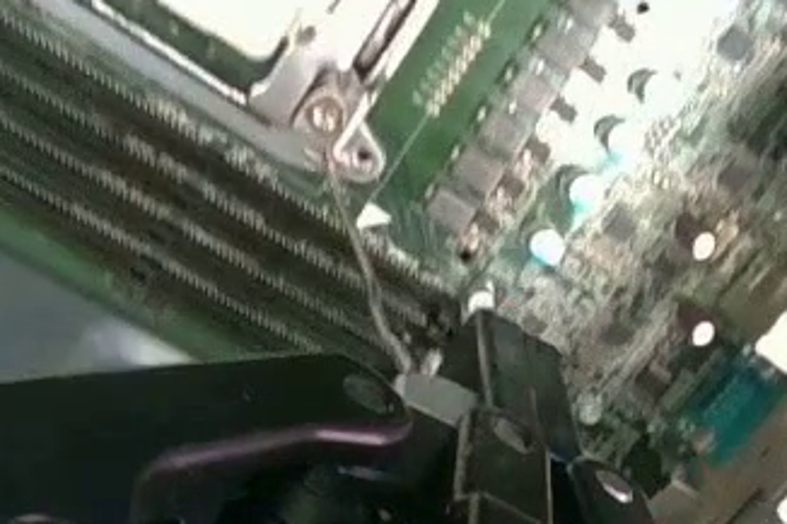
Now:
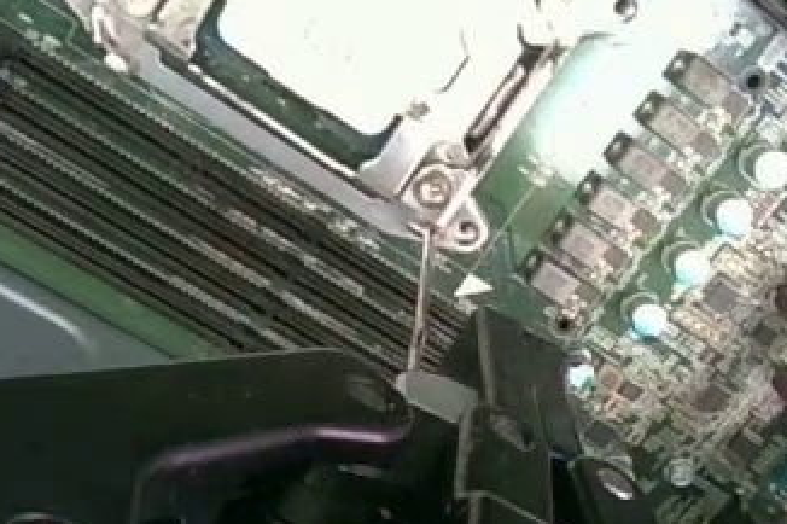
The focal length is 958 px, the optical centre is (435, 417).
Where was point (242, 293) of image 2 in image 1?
[143, 223]
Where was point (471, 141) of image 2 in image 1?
[361, 66]
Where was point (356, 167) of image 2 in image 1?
[247, 93]
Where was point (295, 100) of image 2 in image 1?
[183, 23]
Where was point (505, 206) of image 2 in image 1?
[400, 134]
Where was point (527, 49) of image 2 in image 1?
out of view
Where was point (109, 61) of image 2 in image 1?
out of view
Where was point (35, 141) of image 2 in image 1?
out of view
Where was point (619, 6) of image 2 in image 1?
out of view
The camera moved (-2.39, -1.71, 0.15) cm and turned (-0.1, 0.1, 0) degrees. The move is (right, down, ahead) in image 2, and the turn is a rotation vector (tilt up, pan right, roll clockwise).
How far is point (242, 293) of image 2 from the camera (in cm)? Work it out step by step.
Match in image 1: (143, 223)
Lens distortion: small
Corrected for the turn = (143, 223) rotated by (0.1, -0.1, 0) degrees = (141, 221)
Disparity in x = 141 - 242 = -101 px
Pixels from centre = 141 - 435 = -294 px
Depth = (focal length * move right - pixels from centre * move ahead) / disparity = (958 * (-2.39) - (-294) * 0.15) / (-101) = (-2289.62 - (-44.1)) / (-101) = -2245.52 / (-101) = 22.2 cm
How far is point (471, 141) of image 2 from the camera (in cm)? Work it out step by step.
Match in image 1: (361, 66)
Lens distortion: small
Corrected for the turn = (361, 66) rotated by (0.1, -0.1, 0) degrees = (359, 64)
Disparity in x = 359 - 471 = -112 px
Pixels from centre = 359 - 435 = -76 px
Depth = (focal length * move right - pixels from centre * move ahead) / disparity = (958 * (-2.39) - (-76) * 0.15) / (-112) = (-2289.62 - (-11.4)) / (-112) = -2278.22 / (-112) = 20.3 cm
